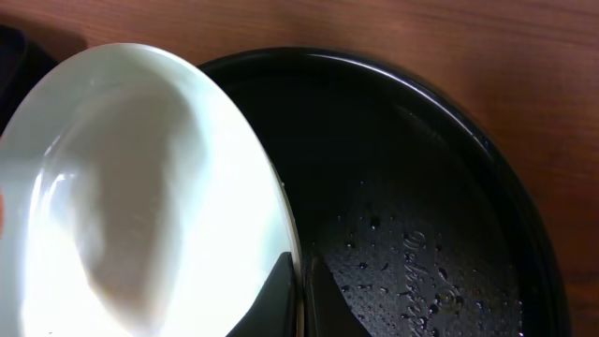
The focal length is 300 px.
> Give the 3D distance separating the spot at column 507, row 89 and the spot at column 264, row 319. Answer in mm.
Roughly 253 millimeters.
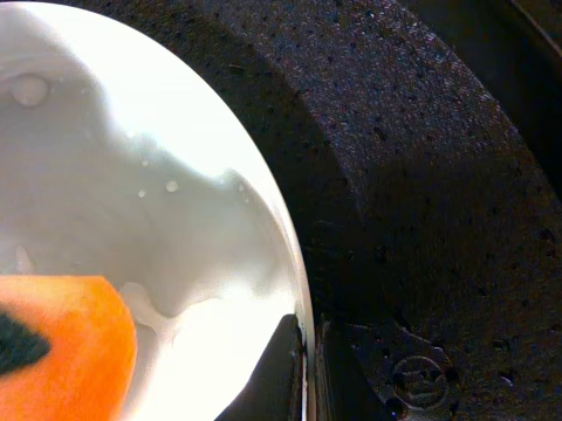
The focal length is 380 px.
> Give the 3D distance separating the spot at column 104, row 90 and the spot at column 319, row 287. Answer in mm.
Roughly 86 millimeters.
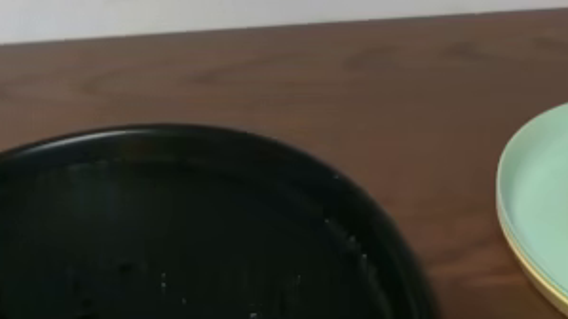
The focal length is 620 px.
> Give the 3D distance separating the spot at column 466, row 122 and the spot at column 265, row 249. Answer in mm.
Roughly 180 millimeters.
